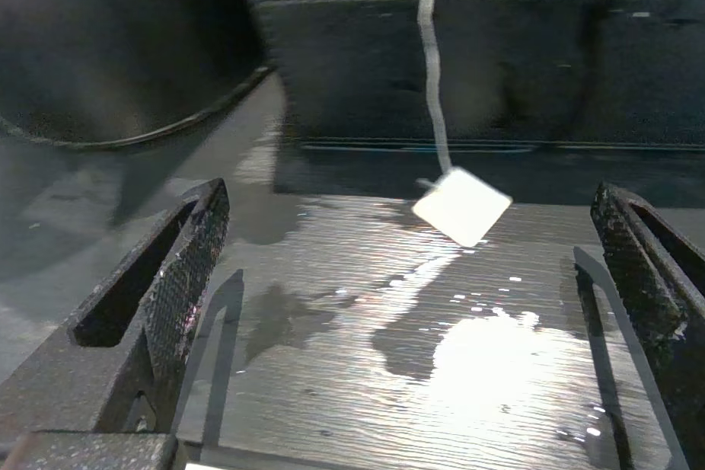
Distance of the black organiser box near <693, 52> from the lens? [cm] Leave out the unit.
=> 11.9
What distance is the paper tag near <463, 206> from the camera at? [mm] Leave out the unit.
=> 149
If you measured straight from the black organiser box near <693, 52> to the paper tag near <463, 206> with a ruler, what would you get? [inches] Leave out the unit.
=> 2.7
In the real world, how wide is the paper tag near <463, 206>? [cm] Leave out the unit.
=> 2.1
